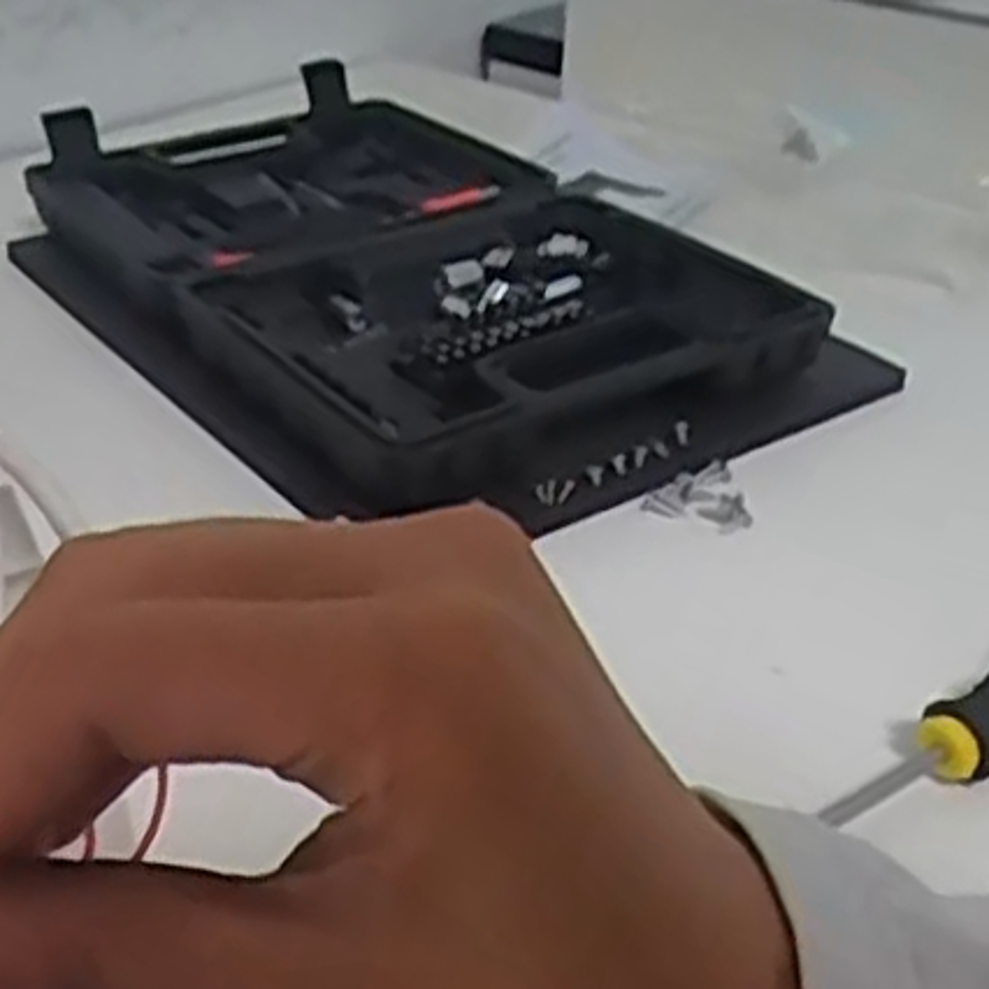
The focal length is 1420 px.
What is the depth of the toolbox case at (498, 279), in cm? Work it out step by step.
Edges: (46, 118), (817, 425)
Actual size ≈ 37.0 cm
Size in the image = sqrt((817 - 46)^2 + (425 - 118)^2) = 830 px
Distance from the camera = focal length * actual size / size in the image = 1420 * 37.0 / 830 = 63.3 cm
